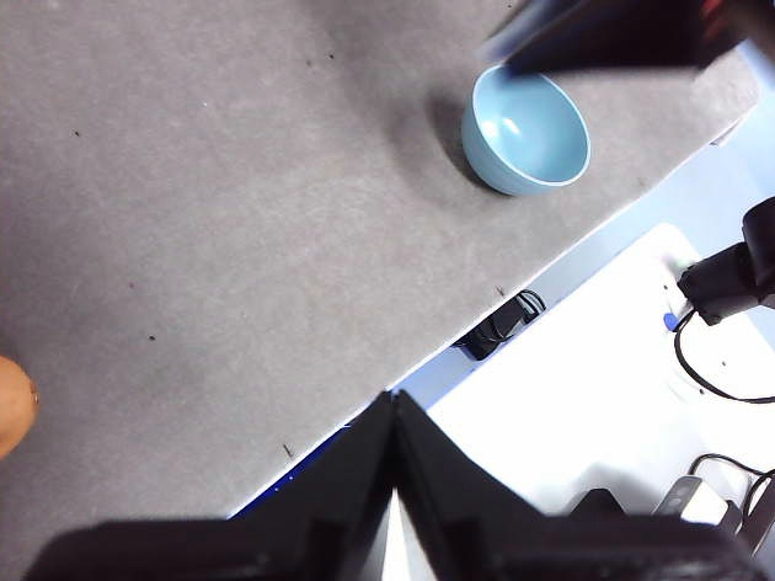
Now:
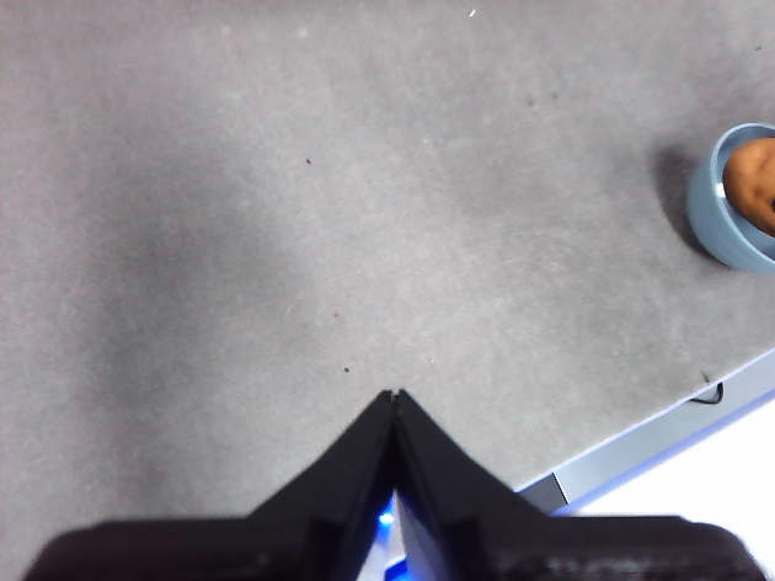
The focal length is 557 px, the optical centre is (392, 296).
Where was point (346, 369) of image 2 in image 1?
[151, 338]
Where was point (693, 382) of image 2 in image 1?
[490, 297]
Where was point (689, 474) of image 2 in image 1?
[498, 376]
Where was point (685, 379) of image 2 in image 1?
[484, 296]
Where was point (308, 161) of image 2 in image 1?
[76, 134]
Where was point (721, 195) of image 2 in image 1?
[487, 134]
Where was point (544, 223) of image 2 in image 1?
[338, 173]
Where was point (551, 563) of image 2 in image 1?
on the gripper
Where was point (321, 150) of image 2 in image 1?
[90, 121]
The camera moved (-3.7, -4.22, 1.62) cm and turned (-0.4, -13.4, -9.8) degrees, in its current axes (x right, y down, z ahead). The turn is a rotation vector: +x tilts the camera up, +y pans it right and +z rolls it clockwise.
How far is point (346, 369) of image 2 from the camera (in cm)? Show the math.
Same point in image 1: (151, 338)
Lens distortion: small
With the camera's turn undone = (151, 338) rotated by (0.4, 13.4, 9.8) degrees = (290, 303)
Disparity in y = 303 - 369 = -66 px
Pixels from centre = 303 - 296 = 7 px
Depth = (focal length * move down - pixels from centre * move ahead) / disparity = (557 * (-4.22) - 7 * 1.62) / (-66) = (-2350.54 - 11.34) / (-66) = -2361.88 / (-66) = 35.8 cm
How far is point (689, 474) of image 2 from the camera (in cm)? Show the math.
Same point in image 1: (498, 376)
Lens distortion: small
With the camera's turn undone = (498, 376) rotated by (0.4, 13.4, 9.8) degrees = (625, 408)
Disparity in y = 408 - 474 = -66 px
Pixels from centre = 408 - 296 = 112 px
Depth = (focal length * move down - pixels from centre * move ahead) / disparity = (557 * (-4.22) - 112 * 1.62) / (-66) = (-2350.54 - 181.44) / (-66) = -2531.98 / (-66) = 38.4 cm
